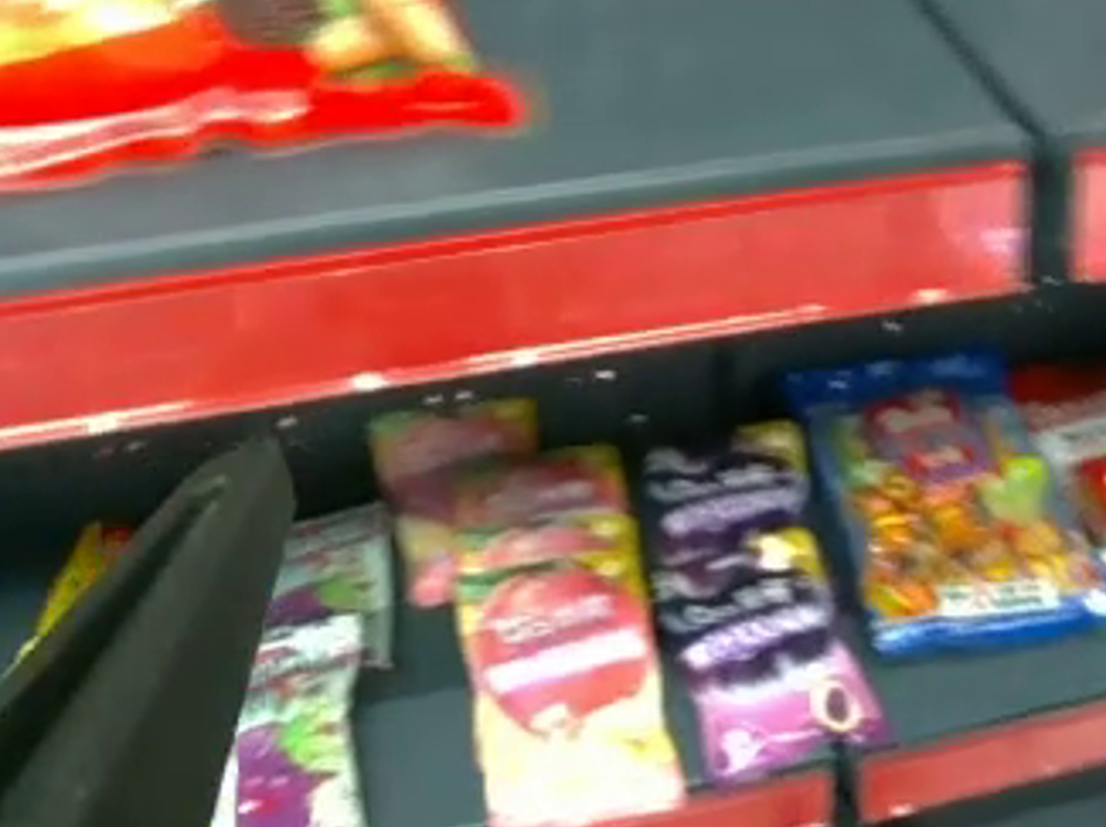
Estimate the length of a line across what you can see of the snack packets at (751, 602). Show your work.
Actual size ≈ 11.1 cm
Edges: (658, 624), (827, 586)
Size in pixels = √((827 − 658)² + (624 − 586)²) = 173 px
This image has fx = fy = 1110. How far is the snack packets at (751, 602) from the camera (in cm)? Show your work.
Distance from the camera = focal length × actual size ÷ size in pixels = 1110 × 11.1 ÷ 173 = 71.2 cm
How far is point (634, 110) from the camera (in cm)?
34.8
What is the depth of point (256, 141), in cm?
33.7
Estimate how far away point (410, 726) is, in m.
0.67
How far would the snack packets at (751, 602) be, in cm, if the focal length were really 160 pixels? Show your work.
Distance from the camera = focal length × actual size ÷ size in pixels = 160 × 11.1 ÷ 173 = 10.3 cm
